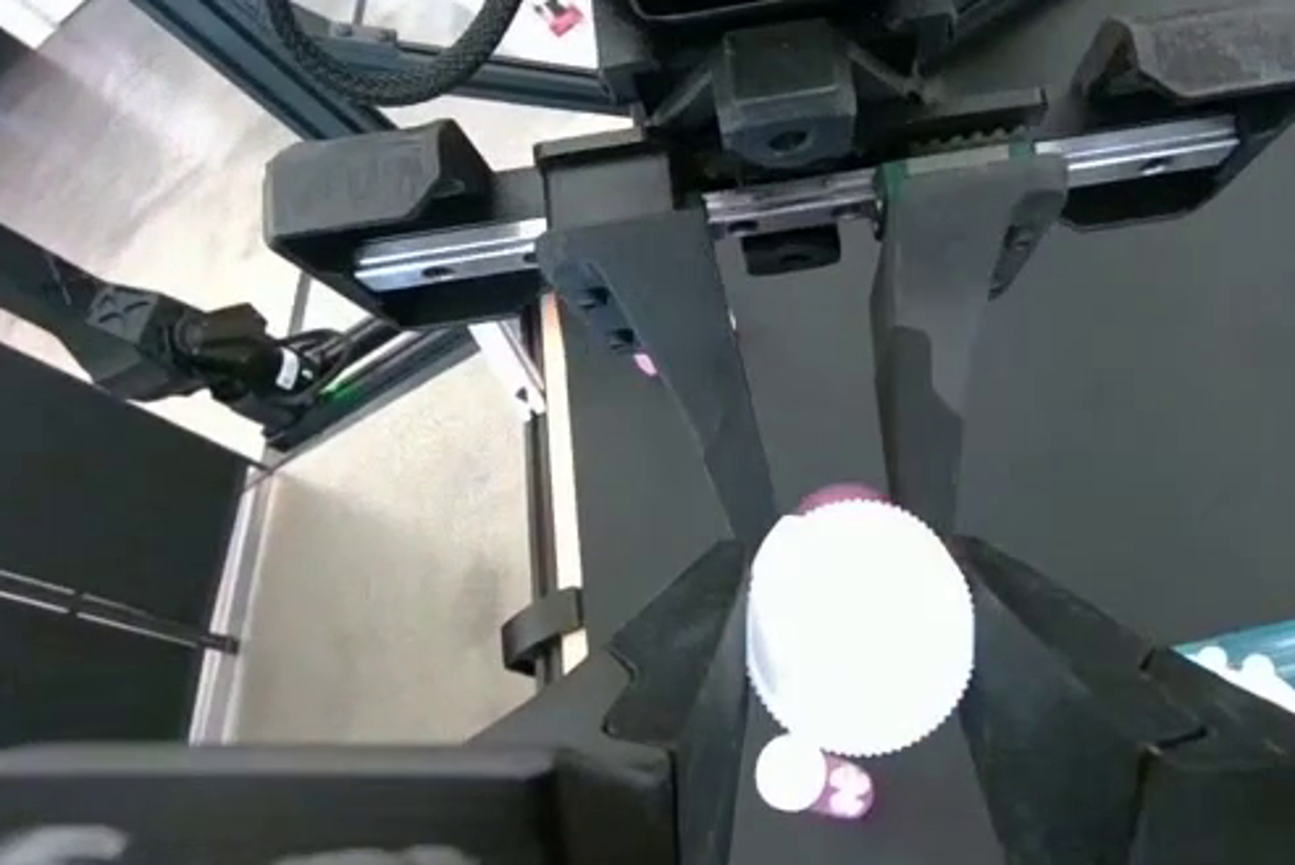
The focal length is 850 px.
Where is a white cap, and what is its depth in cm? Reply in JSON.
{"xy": [857, 616], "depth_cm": 9.0}
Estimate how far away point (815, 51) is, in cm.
14.2
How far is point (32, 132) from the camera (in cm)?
503.9
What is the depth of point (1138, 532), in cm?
35.5
